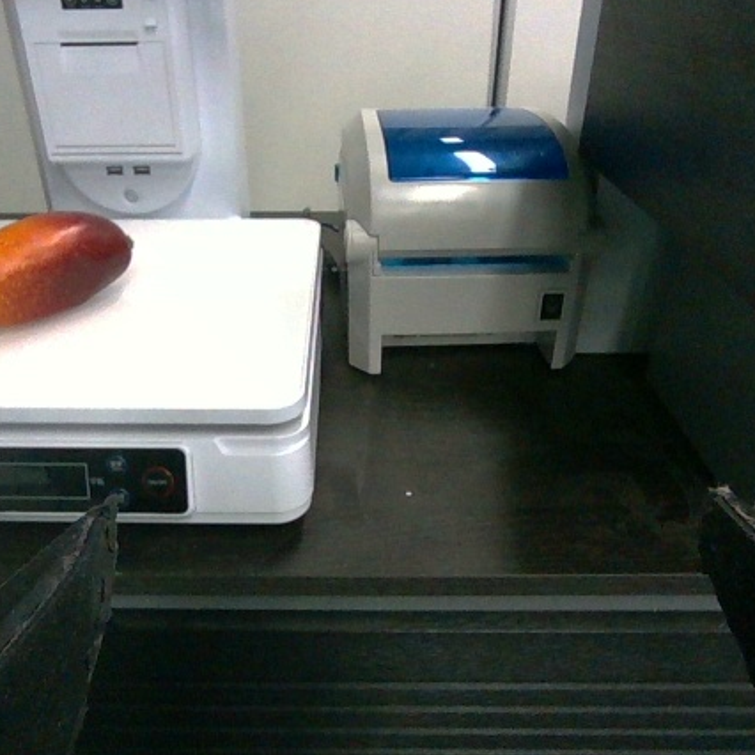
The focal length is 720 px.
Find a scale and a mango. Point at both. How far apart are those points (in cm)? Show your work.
Scale: at (188, 420), depth ≈ 35.4 cm
Mango: at (43, 264), depth ≈ 40.8 cm
Offset across the image ≈ 12.7 cm
Depth offset = 40.8 − 35.4 = 5.4 cm
Total distance = √(offset across the image² + depth offset²) = √(12.7² + 5.4²) = 13.8 cm
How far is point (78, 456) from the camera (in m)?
0.358
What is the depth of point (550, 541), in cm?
39.6
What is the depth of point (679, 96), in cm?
34.1
